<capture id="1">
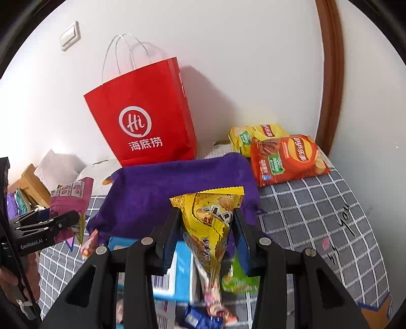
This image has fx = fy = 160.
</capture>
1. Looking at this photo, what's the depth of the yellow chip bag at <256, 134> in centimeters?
It's 38.0 centimeters away.
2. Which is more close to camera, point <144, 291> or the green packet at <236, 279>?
It's point <144, 291>.
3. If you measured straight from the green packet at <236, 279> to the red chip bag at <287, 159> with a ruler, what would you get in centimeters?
~25.8 centimeters
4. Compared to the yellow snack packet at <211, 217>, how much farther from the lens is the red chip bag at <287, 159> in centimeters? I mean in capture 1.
Just about 21.0 centimeters.
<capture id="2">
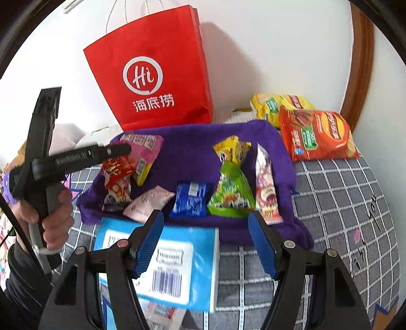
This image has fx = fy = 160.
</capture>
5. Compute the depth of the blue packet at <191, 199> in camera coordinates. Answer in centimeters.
Its depth is about 21.7 centimeters.
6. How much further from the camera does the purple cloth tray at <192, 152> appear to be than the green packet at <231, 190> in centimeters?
The purple cloth tray at <192, 152> is farther by 11.9 centimeters.
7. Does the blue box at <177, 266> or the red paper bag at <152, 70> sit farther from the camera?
The red paper bag is more distant.
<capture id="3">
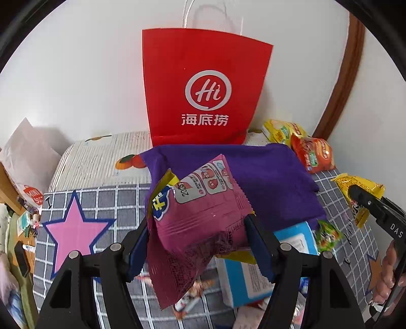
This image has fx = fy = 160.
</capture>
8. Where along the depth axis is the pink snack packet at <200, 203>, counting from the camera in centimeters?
That's 9.1 centimeters.
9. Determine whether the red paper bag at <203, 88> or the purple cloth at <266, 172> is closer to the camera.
That's the red paper bag.
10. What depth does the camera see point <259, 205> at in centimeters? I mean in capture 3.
Its depth is about 28.4 centimeters.
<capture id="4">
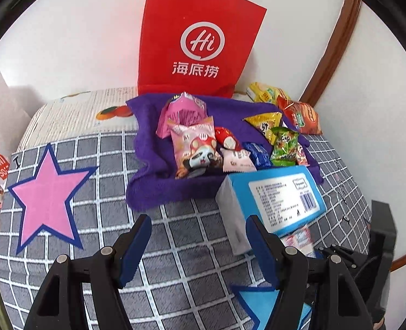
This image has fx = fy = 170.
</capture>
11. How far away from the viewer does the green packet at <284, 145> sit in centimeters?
The camera is 28.7 centimeters from the green packet at <284, 145>.
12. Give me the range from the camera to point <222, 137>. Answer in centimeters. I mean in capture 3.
About 34.7 centimeters from the camera.
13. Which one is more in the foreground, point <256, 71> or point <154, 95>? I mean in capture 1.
The nearer one is point <154, 95>.
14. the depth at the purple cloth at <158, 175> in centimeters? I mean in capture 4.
18.9 centimeters or so.
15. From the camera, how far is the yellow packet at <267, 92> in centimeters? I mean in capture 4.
About 43.0 centimeters.
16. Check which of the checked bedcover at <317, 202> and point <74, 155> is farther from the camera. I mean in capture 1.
That would be point <74, 155>.
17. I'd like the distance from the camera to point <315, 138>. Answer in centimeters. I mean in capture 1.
Looks like 49.6 centimeters.
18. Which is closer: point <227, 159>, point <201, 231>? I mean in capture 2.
It looks like point <201, 231> is nearer.
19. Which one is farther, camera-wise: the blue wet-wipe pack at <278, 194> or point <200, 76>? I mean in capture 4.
Point <200, 76> sits farther back.
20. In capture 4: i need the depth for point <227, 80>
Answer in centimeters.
Roughly 34.2 centimeters from the viewpoint.
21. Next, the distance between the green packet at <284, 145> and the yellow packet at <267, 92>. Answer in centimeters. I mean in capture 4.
They're about 22.7 centimeters apart.
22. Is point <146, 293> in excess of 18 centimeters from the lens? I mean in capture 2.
No
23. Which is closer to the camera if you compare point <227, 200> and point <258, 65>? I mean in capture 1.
Point <227, 200>, by the look of it.
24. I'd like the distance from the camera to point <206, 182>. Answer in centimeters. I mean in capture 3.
Close to 10.0 centimeters.
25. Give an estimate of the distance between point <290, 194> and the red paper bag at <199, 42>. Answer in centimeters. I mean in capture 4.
approx 29.5 centimeters
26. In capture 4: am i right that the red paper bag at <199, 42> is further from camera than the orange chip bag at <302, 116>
No
